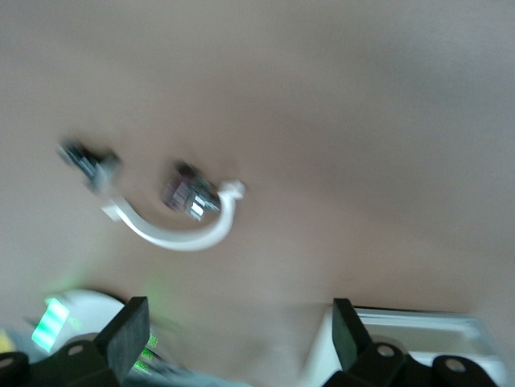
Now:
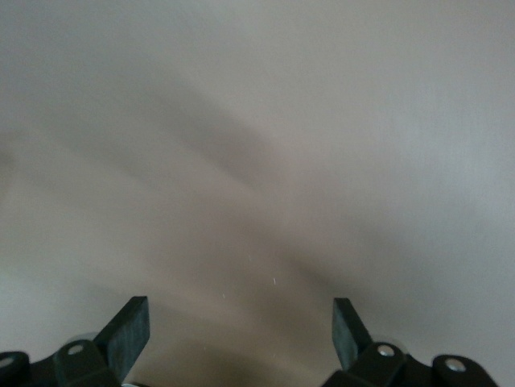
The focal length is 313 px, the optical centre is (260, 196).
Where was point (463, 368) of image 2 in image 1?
on the gripper
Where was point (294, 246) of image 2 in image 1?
[472, 208]
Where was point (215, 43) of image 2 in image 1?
[443, 89]
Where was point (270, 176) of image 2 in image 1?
[465, 168]
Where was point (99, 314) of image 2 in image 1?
[315, 269]
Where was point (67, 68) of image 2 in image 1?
[321, 120]
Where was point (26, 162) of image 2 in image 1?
[276, 186]
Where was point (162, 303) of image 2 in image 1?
[365, 256]
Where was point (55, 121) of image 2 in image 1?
[304, 157]
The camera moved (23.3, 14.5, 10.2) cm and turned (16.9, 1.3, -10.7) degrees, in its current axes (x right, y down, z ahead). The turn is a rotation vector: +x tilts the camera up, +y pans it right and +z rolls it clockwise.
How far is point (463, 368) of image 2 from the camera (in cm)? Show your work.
In image 1: it moves with the camera, so can't triangulate
Depth by eye ~ 9.2 cm
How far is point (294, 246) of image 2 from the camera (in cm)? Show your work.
In image 1: (472, 208)
Lens distortion: small
Without the rotation = (472, 208) rotated by (-16.9, -1.3, 10.7) degrees = (462, 345)
Shift in x = 462 - 294 = 168 px
Pixels from centre = 462 - 260 = 202 px
Depth = (focal length * move right - pixels from centre * move ahead) / shift = (313 * 23.3 - 202 * 10.2) / 168 = (7292.9 - 2060.4) / 168 = 5232.5 / 168 = 31.1 cm
